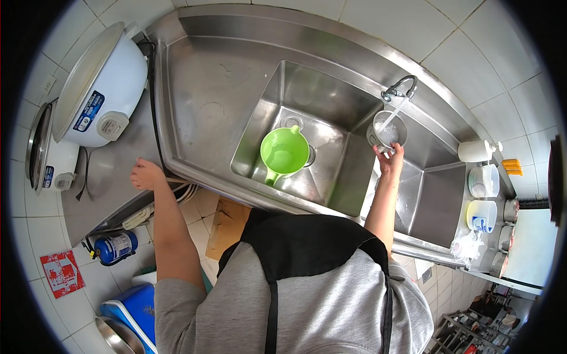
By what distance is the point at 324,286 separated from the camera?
20.0 centimetres

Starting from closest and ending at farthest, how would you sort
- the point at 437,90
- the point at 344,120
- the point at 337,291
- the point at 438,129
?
1. the point at 337,291
2. the point at 437,90
3. the point at 438,129
4. the point at 344,120

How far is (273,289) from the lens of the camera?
19.2cm

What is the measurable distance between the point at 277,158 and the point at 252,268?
2.124ft

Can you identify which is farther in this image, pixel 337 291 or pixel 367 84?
pixel 367 84

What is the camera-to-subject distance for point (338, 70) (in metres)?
0.553

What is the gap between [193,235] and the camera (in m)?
1.261

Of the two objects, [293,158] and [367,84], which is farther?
[293,158]

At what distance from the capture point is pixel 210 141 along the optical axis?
0.503 metres

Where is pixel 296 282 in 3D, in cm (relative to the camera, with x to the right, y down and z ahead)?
(1.2, 13.1, 20.9)

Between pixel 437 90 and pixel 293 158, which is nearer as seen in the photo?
pixel 437 90

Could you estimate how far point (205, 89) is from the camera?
0.521 m

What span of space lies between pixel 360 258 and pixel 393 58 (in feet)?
1.943

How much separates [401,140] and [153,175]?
2.402ft

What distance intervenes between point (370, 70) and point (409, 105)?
21.0 cm

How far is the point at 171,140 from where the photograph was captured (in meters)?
0.480

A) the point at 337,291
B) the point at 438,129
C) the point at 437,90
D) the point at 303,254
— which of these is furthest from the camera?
the point at 438,129

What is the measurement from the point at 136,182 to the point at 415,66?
3.129ft

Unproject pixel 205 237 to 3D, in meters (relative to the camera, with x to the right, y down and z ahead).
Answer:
(-0.633, 0.440, 1.267)

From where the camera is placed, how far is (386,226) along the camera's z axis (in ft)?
1.272

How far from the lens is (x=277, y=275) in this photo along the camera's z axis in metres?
0.212

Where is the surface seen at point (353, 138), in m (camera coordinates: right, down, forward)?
(0.342, -0.219, 0.875)

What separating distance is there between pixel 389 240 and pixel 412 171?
0.717m
